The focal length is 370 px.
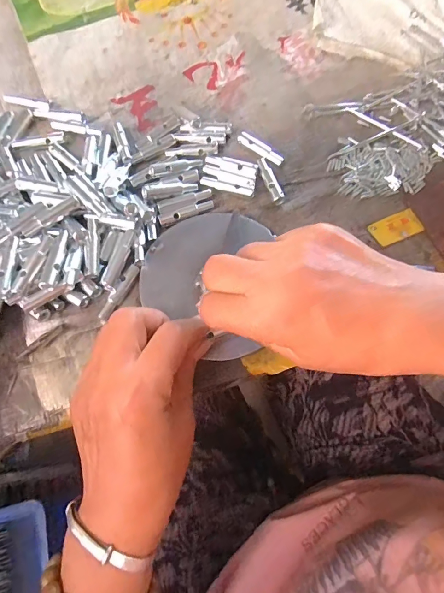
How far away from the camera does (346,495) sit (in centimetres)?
34.7

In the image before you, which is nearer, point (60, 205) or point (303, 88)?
point (60, 205)

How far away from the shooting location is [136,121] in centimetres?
37.9

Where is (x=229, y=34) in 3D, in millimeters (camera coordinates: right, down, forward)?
(9, -297, 420)

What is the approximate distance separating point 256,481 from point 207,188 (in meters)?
0.324

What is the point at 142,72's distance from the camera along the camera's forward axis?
15.76 inches

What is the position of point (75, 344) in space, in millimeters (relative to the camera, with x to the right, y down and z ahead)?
(-116, 38, 294)

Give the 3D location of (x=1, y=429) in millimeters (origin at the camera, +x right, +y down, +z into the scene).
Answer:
(-163, 98, 273)

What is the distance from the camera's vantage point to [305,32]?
1.372 feet

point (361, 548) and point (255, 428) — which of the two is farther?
point (255, 428)

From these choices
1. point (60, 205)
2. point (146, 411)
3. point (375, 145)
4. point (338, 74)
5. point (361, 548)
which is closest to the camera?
point (146, 411)

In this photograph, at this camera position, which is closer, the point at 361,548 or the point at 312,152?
the point at 361,548

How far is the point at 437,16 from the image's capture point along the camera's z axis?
428 mm

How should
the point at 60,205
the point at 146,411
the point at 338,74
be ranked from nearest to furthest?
the point at 146,411, the point at 60,205, the point at 338,74

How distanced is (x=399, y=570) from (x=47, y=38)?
587mm

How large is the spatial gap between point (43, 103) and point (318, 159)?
0.934ft

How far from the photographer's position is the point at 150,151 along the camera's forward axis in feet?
1.166

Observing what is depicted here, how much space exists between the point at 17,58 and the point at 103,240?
25.6cm

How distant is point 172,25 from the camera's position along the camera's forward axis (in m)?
0.424

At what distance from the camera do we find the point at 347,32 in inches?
16.33

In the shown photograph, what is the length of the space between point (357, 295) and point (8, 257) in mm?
262

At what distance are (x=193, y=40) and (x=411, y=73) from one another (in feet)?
0.784

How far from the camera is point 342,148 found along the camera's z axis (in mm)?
361
